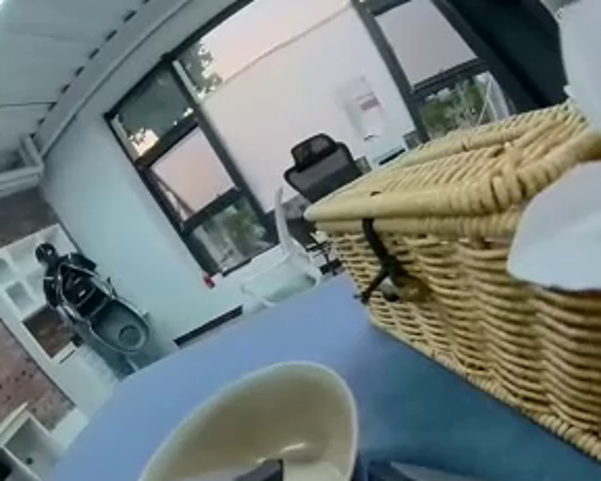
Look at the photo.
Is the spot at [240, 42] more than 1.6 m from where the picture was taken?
Yes
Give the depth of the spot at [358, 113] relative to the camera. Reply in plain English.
Roughly 2.29 m from the viewpoint.
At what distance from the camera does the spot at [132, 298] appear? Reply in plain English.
It's roughly 3.47 m from the lens.
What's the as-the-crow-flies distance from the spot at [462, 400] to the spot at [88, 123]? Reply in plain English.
The distance is about 3.99 m.
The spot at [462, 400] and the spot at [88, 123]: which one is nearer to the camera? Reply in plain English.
Going with the spot at [462, 400].
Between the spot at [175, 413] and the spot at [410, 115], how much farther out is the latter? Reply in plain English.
The spot at [410, 115] is 2.41 m farther back.
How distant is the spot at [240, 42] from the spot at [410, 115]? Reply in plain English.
roughly 1.67 m
